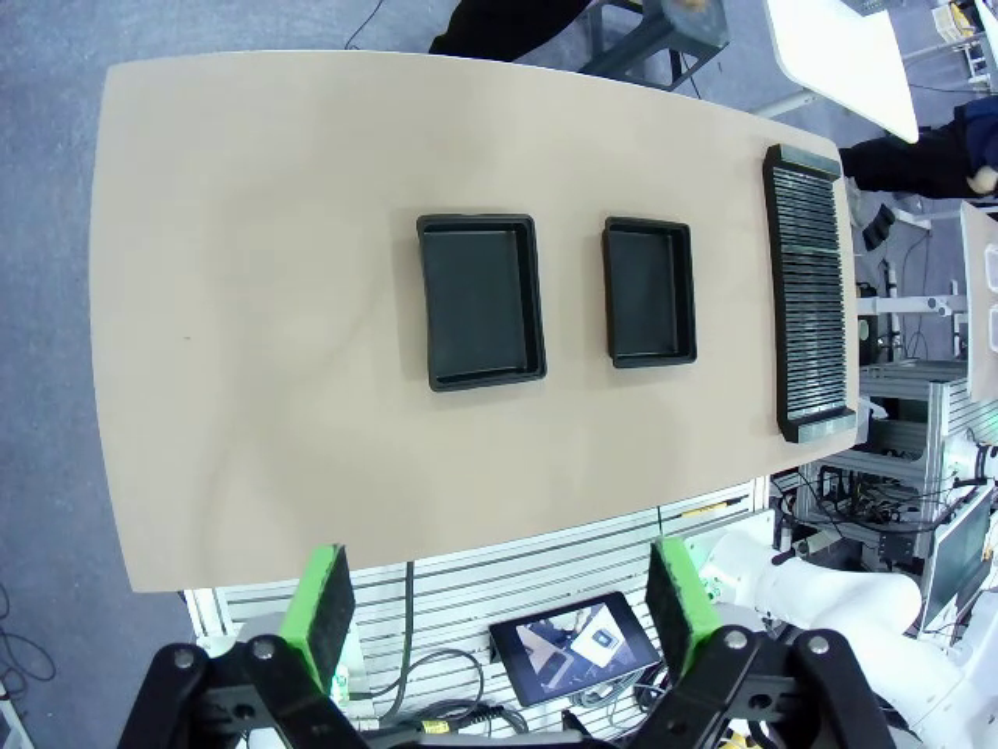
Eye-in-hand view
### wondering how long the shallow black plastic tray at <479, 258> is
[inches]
7 in

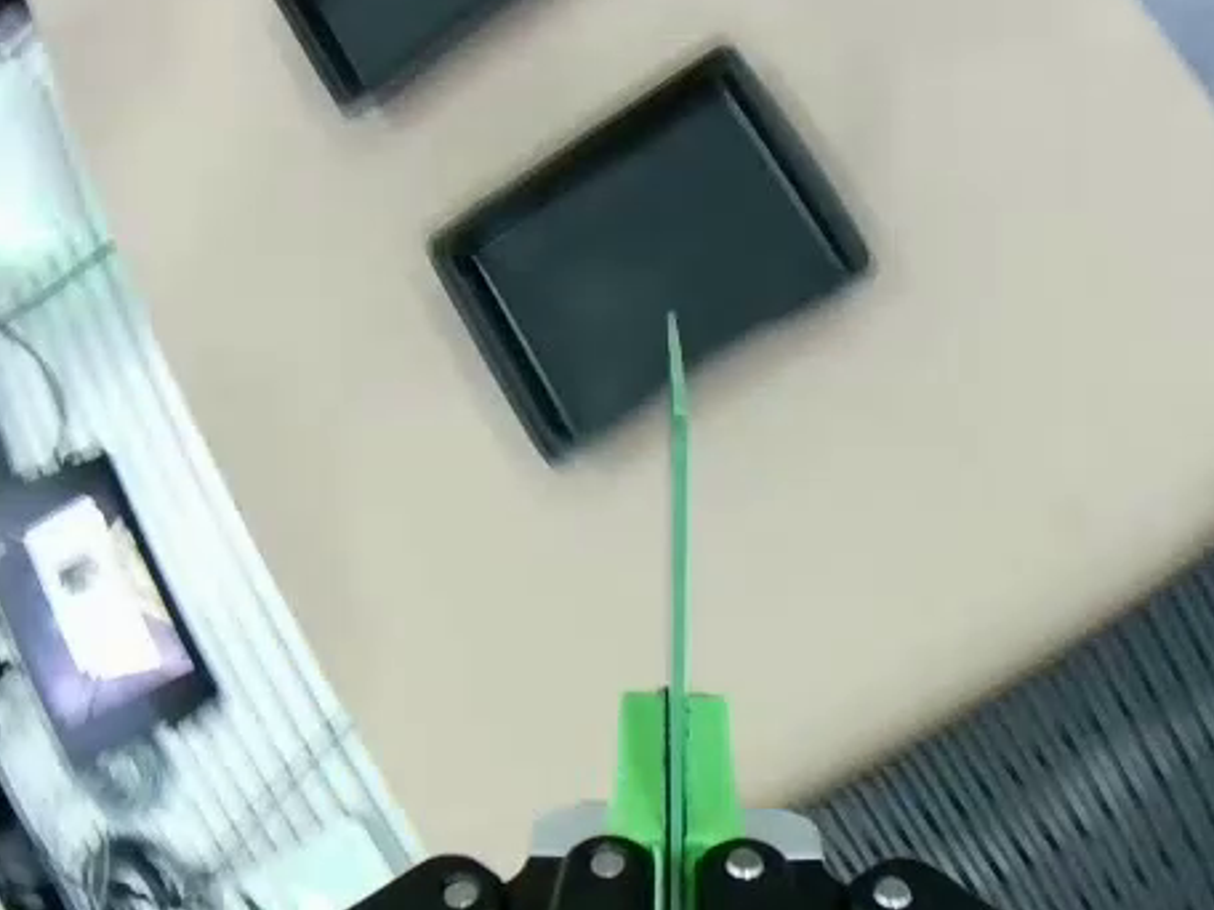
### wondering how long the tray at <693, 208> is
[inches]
7 in

